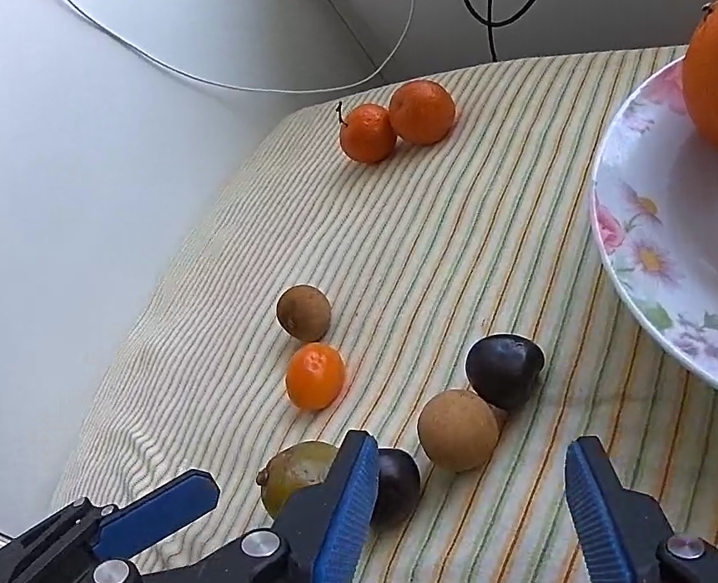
- From the camera, how far is point 51,405, in centimetres? Number only.
= 37
- From the camera, how far is point 280,85, in centimetres? Number only.
= 49
- From the camera, how far is point 96,390, in centimetres? Number only.
= 40
- From the camera, how far is point 350,458, in centimetres? Number only.
= 11
- From the camera, how far is point 155,356, in centimetres? Number only.
= 34
- From the camera, how far is point 618,46, in centimetres? Number only.
= 37
- Tell me the distance from the camera to point 642,451. In centimetres, please. Number only.
= 12
